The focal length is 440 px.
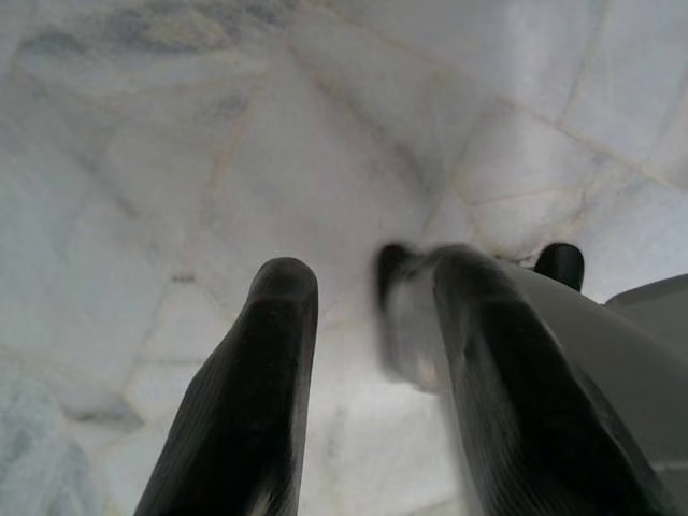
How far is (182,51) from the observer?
0.623 metres

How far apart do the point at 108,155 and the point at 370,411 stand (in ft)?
1.759

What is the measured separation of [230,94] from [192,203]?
166 millimetres

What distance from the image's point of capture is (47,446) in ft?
2.157

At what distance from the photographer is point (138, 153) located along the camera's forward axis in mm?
630

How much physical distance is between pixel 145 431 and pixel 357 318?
0.362 meters

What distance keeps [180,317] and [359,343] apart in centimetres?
26.6

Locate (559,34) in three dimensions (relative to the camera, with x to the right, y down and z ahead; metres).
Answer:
(0.305, -0.319, 0.628)

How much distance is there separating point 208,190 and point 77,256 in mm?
215

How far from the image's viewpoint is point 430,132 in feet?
2.067

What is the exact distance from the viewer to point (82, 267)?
2.098 ft

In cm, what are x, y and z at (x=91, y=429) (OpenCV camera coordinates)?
(-38.5, 26.0, 65.6)

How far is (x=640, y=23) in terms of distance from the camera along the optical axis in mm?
628

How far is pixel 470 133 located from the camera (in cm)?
63.2

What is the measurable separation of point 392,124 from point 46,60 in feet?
1.656

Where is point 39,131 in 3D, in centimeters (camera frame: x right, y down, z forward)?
(-44.6, -18.1, 63.1)

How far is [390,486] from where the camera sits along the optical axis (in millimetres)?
667

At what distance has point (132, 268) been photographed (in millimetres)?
639
